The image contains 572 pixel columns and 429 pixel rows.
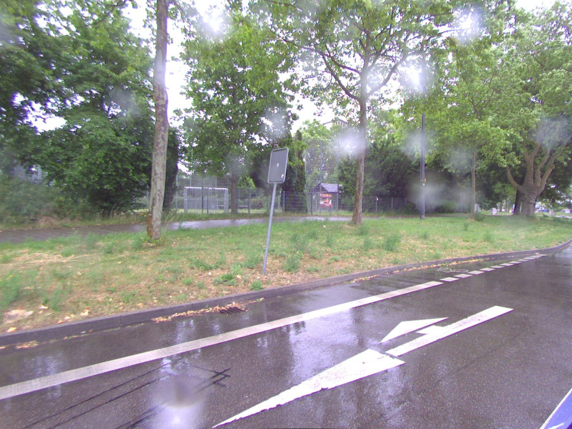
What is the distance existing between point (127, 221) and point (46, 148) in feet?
12.5

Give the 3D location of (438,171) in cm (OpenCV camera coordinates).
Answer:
(1449, -394, 3292)

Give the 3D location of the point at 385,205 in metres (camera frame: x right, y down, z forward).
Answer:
(8.43, -0.71, 29.66)

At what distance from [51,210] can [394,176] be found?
78.9 ft

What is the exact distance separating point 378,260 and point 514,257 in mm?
6370

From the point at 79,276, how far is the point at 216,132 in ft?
39.2

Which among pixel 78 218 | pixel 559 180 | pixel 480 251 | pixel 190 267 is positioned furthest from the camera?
pixel 559 180

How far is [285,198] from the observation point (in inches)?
936

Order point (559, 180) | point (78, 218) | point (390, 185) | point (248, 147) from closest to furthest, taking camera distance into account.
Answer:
point (78, 218) → point (248, 147) → point (390, 185) → point (559, 180)

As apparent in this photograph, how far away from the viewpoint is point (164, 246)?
27.4ft

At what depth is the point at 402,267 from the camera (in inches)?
356

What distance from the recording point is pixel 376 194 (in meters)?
28.9

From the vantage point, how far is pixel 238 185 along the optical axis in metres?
22.2

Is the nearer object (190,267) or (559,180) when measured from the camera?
(190,267)

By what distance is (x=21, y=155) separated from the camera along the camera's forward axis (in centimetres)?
1342

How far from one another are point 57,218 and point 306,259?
32.5ft

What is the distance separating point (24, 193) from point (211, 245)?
26.5 feet

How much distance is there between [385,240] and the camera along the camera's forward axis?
1065 cm

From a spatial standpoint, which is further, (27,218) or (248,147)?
(248,147)

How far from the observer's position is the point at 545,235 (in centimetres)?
1685

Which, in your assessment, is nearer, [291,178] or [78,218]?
[78,218]

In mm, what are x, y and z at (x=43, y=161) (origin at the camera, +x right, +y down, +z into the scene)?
(-8961, -1905, 13620)

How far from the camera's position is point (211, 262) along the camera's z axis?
24.3 ft
